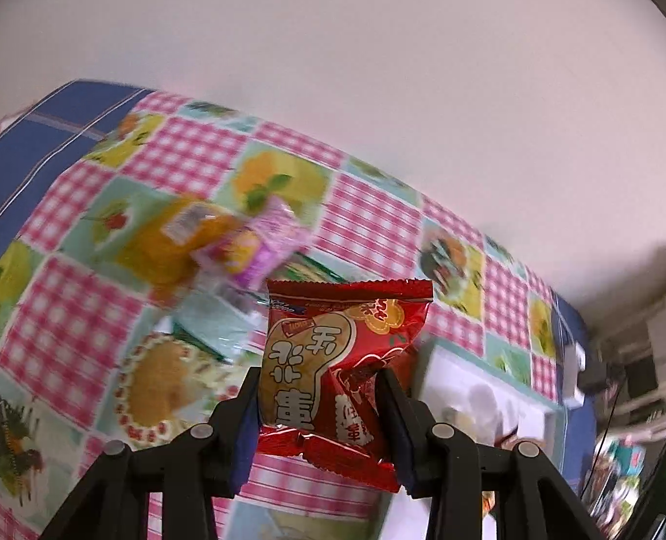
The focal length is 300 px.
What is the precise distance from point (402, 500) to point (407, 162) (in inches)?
15.61

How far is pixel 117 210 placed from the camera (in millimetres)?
239

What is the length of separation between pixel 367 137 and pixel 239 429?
0.379 metres

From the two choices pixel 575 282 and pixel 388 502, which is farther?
pixel 575 282

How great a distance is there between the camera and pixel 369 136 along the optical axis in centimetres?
36.8

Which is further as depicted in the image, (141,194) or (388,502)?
(141,194)

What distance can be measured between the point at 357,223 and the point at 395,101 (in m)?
0.166

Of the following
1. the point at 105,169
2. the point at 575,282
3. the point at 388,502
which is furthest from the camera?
the point at 575,282

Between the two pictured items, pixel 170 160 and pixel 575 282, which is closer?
pixel 170 160

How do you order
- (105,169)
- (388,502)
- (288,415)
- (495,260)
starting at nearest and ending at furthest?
(288,415) < (388,502) < (105,169) < (495,260)

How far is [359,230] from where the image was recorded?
335 millimetres

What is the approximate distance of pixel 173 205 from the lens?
0.732 feet

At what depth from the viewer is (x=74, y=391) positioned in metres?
0.150

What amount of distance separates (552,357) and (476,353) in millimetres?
218

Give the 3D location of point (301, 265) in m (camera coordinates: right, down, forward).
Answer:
(-0.028, -0.004, 0.264)

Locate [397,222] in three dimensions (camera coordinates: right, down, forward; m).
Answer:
(0.079, -0.059, 0.361)

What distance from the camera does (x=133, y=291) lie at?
211mm

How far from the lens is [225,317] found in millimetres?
210

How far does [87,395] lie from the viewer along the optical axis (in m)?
0.155

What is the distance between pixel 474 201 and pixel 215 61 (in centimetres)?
41.8

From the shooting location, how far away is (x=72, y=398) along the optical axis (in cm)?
14.7

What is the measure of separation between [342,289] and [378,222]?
248 millimetres

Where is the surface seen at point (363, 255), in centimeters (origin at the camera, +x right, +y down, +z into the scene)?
(3.3, -1.5, 32.3)
